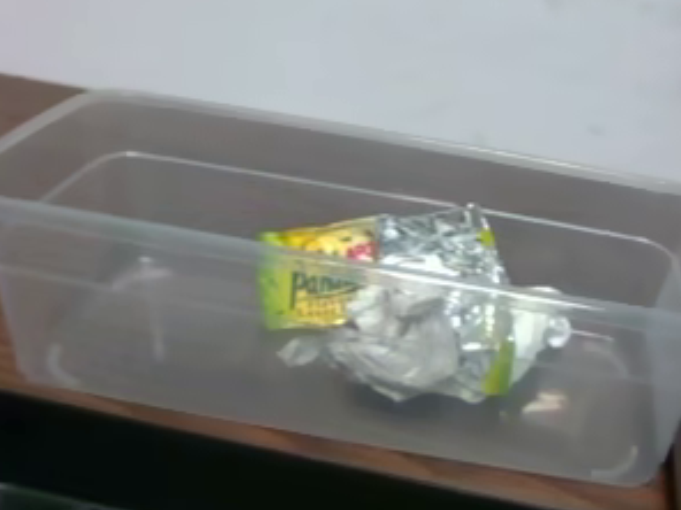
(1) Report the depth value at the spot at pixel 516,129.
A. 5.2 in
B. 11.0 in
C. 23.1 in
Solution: C
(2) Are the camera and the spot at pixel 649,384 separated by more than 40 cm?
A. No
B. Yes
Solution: A
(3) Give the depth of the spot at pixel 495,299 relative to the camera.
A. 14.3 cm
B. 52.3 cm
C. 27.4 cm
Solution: C
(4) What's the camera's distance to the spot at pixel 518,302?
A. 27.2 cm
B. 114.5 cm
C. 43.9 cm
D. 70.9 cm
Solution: A
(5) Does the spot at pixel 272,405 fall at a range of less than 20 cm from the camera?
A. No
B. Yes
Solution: A
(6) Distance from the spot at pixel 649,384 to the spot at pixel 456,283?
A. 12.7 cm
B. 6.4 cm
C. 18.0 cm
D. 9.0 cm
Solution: D
